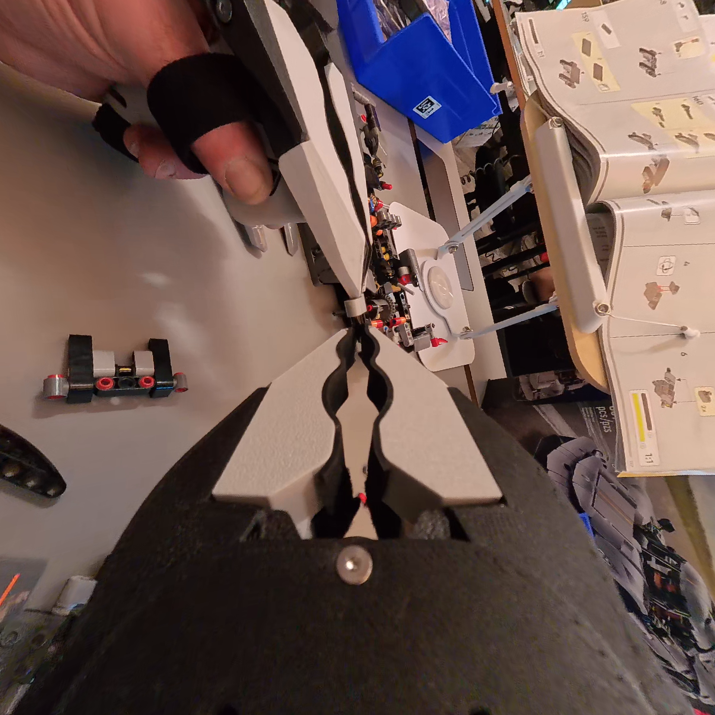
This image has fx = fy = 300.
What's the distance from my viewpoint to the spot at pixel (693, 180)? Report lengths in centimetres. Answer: Estimated at 27.2 centimetres.
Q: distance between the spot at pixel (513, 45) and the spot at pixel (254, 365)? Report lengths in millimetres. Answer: My estimate is 2130 millimetres.
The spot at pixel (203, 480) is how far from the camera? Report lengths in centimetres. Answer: Roughly 6.6 centimetres from the viewpoint.
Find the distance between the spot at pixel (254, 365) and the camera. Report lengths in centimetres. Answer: Close to 21.1 centimetres.
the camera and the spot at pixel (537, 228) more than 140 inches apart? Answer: no
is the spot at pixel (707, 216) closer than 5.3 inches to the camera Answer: no
